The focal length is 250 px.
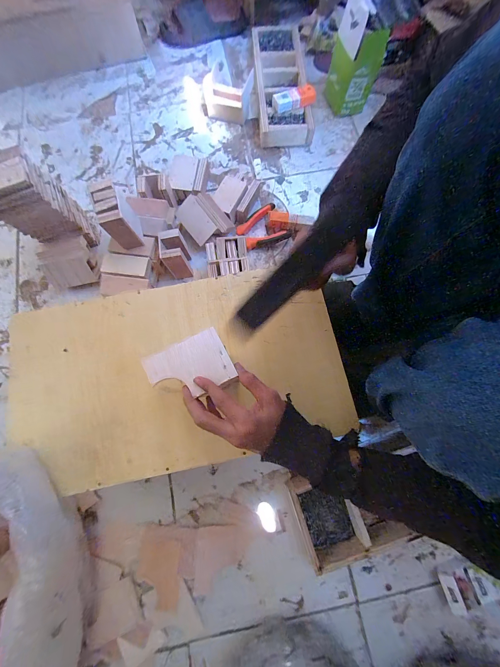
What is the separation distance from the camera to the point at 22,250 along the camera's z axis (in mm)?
604

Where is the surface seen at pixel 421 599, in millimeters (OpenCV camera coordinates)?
(300, 463, 440)

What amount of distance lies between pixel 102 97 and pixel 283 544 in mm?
1183

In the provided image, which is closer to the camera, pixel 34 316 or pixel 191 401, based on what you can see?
pixel 191 401

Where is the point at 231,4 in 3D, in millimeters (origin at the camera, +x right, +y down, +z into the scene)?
(-54, -970, 743)

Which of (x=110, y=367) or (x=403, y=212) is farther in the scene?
(x=110, y=367)

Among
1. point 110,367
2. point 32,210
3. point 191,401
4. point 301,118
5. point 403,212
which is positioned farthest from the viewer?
point 301,118

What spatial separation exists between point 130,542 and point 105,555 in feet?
0.17

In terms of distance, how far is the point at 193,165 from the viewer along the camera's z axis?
60.7cm

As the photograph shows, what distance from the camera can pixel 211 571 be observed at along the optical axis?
1.480 feet

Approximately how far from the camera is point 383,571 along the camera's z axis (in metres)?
0.46

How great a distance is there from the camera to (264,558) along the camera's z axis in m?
0.46

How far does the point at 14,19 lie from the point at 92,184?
450 mm

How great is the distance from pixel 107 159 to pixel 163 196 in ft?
0.86

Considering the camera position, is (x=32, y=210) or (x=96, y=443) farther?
(x=32, y=210)

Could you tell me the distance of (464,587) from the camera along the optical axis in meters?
0.42

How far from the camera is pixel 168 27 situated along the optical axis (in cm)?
75.4

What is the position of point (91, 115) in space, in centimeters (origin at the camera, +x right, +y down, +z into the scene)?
(-42.8, -58.7, 68.2)

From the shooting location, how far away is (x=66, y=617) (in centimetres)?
31.6

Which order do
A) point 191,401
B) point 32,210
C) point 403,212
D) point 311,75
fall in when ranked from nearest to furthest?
point 191,401 → point 403,212 → point 32,210 → point 311,75

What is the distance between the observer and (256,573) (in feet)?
1.49

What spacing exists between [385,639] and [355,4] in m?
1.21

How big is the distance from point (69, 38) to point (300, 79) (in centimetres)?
66.5
